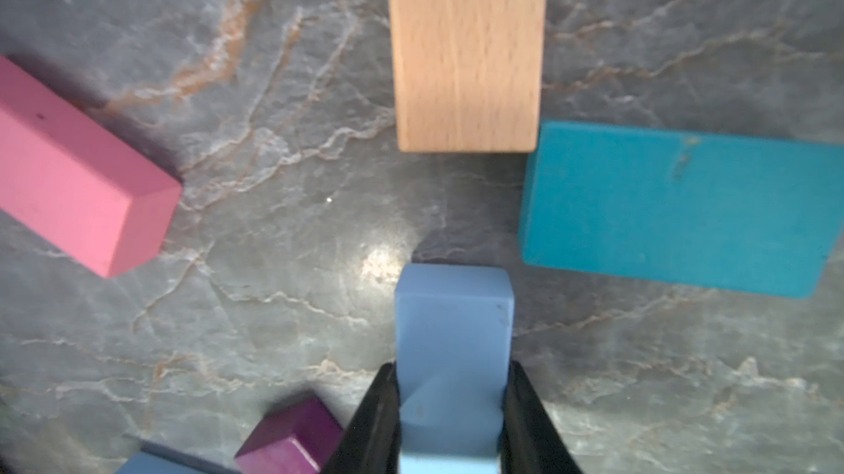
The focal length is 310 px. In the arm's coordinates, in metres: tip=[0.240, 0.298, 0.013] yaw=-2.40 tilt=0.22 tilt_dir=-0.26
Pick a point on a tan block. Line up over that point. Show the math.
Tan block: pixel (465, 43)
Where the gripper would land: (446, 385)
Gap right in the image ≈ 0.005 m
Gap up in the image ≈ 0.087 m
Image right, in the arm's axes = (cos(yaw), sin(yaw)) = (cos(-2.40), sin(-2.40)) = (-0.737, -0.675)
Image up, in the arm's axes = (-sin(yaw), cos(yaw)) = (0.675, -0.737)
Move = gap right * image right + gap up * image up = 0.005 * (-0.737, -0.675) + 0.087 * (0.675, -0.737) = (0.055, -0.067) m
Goal = tip + move = (0.240, 0.298) + (0.055, -0.067) = (0.295, 0.231) m
Distance to move = sqrt(0.055^2 + (-0.067)^2) = 0.087 m
Lined up before the move (within 0.02 m)? 0.087 >= 0.02, so no
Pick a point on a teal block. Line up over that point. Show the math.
Teal block: pixel (682, 206)
Where the gripper would land: (446, 385)
Gap right in the image ≈ 0.049 m
Gap up in the image ≈ 0.058 m
Image right, in the arm's axes = (cos(yaw), sin(yaw)) = (cos(-2.40), sin(-2.40)) = (-0.737, -0.675)
Image up, in the arm's axes = (-sin(yaw), cos(yaw)) = (0.675, -0.737)
Move = gap right * image right + gap up * image up = 0.049 * (-0.737, -0.675) + 0.058 * (0.675, -0.737) = (0.003, -0.076) m
Goal = tip + move = (0.240, 0.298) + (0.003, -0.076) = (0.243, 0.222) m
Distance to move = sqrt(0.003^2 + (-0.076)^2) = 0.076 m
Lined up before the move (within 0.02 m)? 0.076 >= 0.02, so no
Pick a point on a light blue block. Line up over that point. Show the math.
Light blue block: pixel (453, 321)
Where the gripper would land: (446, 385)
Gap right in the image ≈ 0.002 m
Gap up in the image ≈ 0.028 m
Image right, in the arm's axes = (cos(yaw), sin(yaw)) = (cos(-2.40), sin(-2.40)) = (-0.737, -0.675)
Image up, in the arm's axes = (-sin(yaw), cos(yaw)) = (0.675, -0.737)
Move = gap right * image right + gap up * image up = 0.002 * (-0.737, -0.675) + 0.028 * (0.675, -0.737) = (0.017, -0.022) m
Goal = tip + move = (0.240, 0.298) + (0.017, -0.022) = (0.257, 0.276) m
Distance to move = sqrt(0.017^2 + (-0.022)^2) = 0.028 m
Lined up before the move (within 0.02 m)? 0.028 >= 0.02, so no
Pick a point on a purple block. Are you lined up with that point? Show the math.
Purple block: pixel (288, 446)
Where the gripper would land: (446, 385)
Gap right in the image ≈ -0.050 m
Gap up in the image ≈ -0.021 m
Image right, in the arm's axes = (cos(yaw), sin(yaw)) = (cos(-2.40), sin(-2.40)) = (-0.737, -0.675)
Image up, in the arm's axes = (-sin(yaw), cos(yaw)) = (0.675, -0.737)
Move = gap right * image right + gap up * image up = -0.050 * (-0.737, -0.675) + (-0.021) * (0.675, -0.737) = (0.023, 0.049) m
Goal = tip + move = (0.240, 0.298) + (0.023, 0.049) = (0.263, 0.347) m
Distance to move = sqrt(0.023^2 + 0.049^2) = 0.054 m
Lined up (within 0.02 m)? 0.054 >= 0.02, so no
